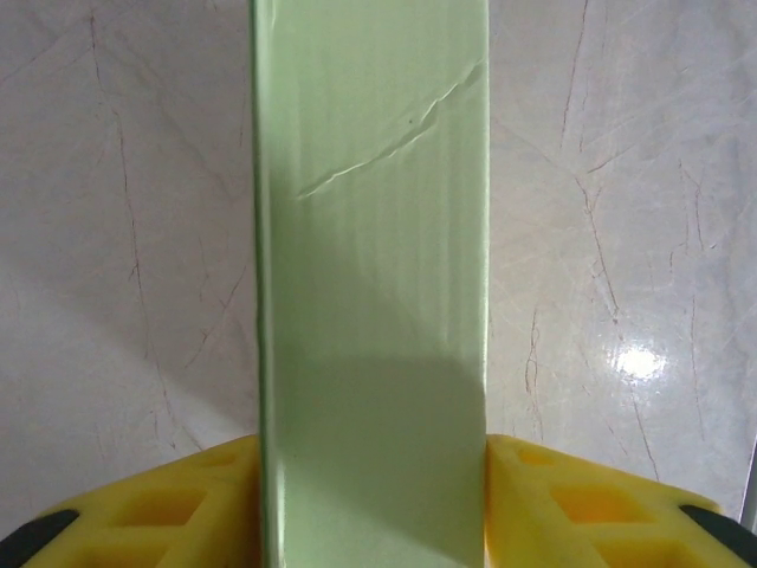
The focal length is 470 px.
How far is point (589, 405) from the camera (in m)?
0.183
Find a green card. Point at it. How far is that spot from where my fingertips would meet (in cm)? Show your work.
Where the fingertips would meet: at (375, 461), depth ~ 9.3 cm
Green card: at (371, 99), depth ~ 7.7 cm
Forward = object depth - fingertip depth = 7.7 - 9.3 = -1.6 cm
Right of the fingertips ~ -0.1 cm
Down from the fingertips ~ -6.6 cm
Straight-line distance = sqrt(forward**2 + right**2 + down**2) = sqrt((-1.6)**2 + (-0.1)**2 + (-6.6)**2) = 6.8 cm
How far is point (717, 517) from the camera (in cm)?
6.1
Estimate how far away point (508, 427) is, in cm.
18.6
